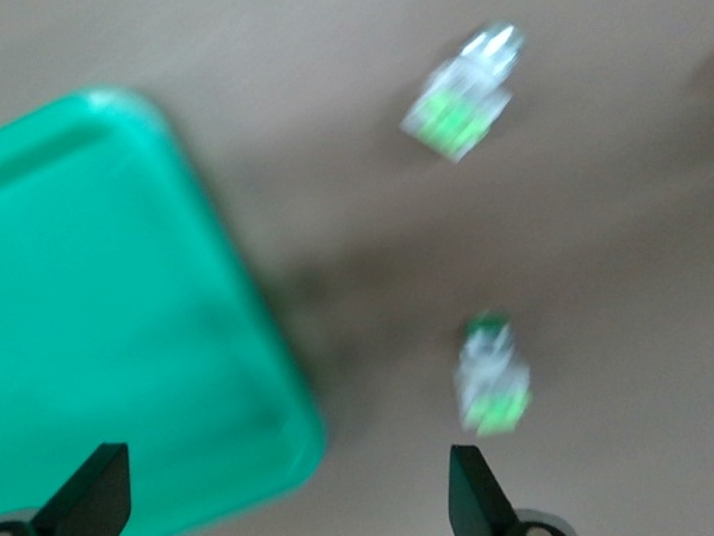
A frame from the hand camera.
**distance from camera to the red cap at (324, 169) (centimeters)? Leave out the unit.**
Can't see any red cap.

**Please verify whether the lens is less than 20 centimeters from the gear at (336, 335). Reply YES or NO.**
Not in view.

